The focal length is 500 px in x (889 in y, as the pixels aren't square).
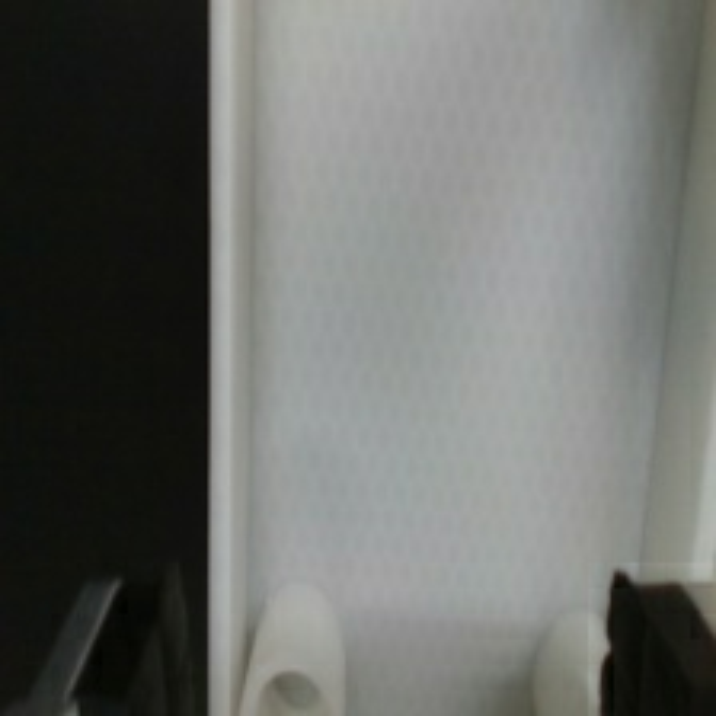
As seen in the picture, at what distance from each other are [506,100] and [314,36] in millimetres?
62

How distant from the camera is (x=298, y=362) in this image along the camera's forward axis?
0.172m

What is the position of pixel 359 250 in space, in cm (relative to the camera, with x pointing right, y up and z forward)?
(-0.1, 1.9, 16.7)

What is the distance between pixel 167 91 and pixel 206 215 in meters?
0.024

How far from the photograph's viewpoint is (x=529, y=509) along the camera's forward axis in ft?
0.592

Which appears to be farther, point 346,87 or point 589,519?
point 589,519

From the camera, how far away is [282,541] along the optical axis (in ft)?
0.592

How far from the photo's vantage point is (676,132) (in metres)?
0.164

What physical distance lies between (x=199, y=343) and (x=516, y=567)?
0.120m

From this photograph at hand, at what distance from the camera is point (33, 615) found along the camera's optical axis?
0.184 m

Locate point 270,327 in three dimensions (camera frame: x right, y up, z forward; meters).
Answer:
(-0.031, 0.005, 0.170)

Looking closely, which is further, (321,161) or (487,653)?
(487,653)

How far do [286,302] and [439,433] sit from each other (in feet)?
0.193

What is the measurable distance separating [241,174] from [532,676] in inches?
5.71

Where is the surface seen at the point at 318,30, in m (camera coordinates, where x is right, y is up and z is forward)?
(-0.014, 0.057, 0.158)

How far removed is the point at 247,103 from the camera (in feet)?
0.519

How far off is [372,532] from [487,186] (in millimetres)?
78

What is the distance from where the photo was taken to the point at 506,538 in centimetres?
18.2

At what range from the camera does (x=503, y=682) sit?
18.9 centimetres

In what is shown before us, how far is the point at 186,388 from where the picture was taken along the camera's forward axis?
0.568ft
